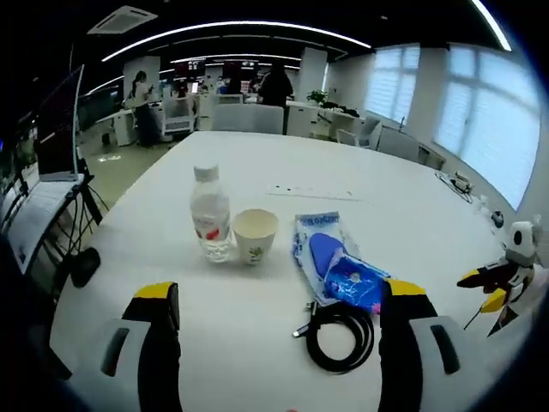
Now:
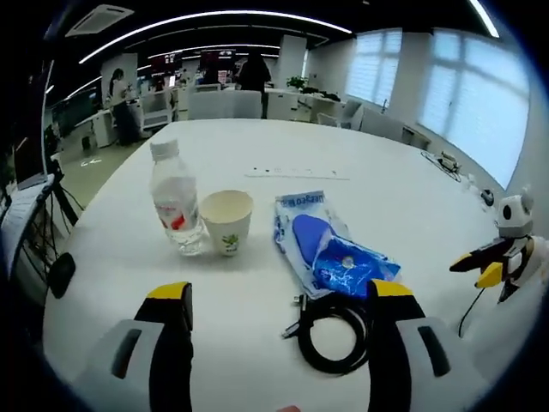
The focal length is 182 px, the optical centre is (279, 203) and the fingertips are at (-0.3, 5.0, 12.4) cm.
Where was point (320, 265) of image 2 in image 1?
[331, 278]
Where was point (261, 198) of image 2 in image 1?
[282, 216]
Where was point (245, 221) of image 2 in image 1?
[271, 238]
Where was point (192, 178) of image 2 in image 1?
[226, 198]
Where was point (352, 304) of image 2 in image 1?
[354, 313]
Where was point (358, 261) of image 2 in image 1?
[363, 277]
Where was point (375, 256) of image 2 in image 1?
[379, 274]
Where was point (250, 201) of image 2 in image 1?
[276, 221]
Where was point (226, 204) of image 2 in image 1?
[255, 222]
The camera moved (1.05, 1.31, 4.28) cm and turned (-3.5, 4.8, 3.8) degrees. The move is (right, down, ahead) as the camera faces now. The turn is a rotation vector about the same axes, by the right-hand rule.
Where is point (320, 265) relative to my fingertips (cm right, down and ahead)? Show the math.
Same point in image 1: (331, 278)
Lens distortion: small
With the camera's turn undone = (331, 278) rotated by (3.5, -4.8, -3.8) degrees = (318, 261)
Shift in y = 261 − 265 = -4 px, too small to triangulate
Depth ≈ 22.8 cm
Right of the camera ≈ 5.5 cm
Down from the camera ≈ 8.2 cm
Offset = (right, down, depth) − fingertips = (5.5, 8.2, 22.8) − (-0.3, 5.0, 12.4) = (5.8, 3.2, 10.4) cm
Between the fingers? no
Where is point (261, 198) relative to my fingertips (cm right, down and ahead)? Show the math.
Same point in image 1: (282, 216)
Lens distortion: small
With the camera's turn undone = (282, 216) rotated by (3.5, -4.8, -3.8) degrees = (267, 205)
Shift in y = 205 − 198 = 7 px, too small to triangulate
Depth ≈ 37.9 cm
Right of the camera ≈ -3.9 cm
Down from the camera ≈ -1.1 cm
Offset = (right, down, depth) − fingertips = (-3.9, -1.1, 37.9) − (-0.3, 5.0, 12.4) = (-3.6, -6.1, 25.5) cm
Between the fingers? no
